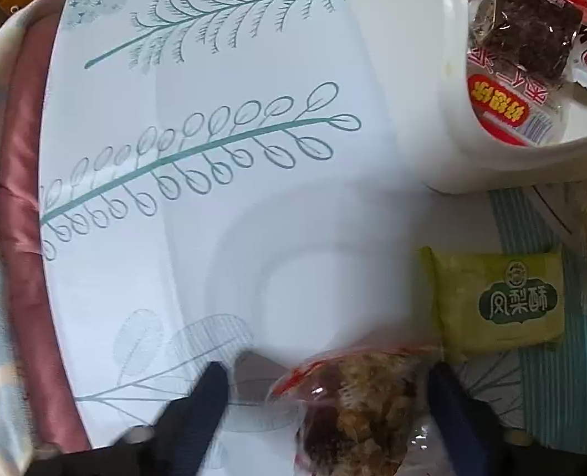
From the viewpoint of this photo, the spot at pixel (534, 326) is 0.11 meters away.
The distance from the camera to the spot at pixel (61, 186) comes out to 0.14 meters.
Relative to the camera, the spot at pixel (180, 134) sits at a depth of 0.14 meters.
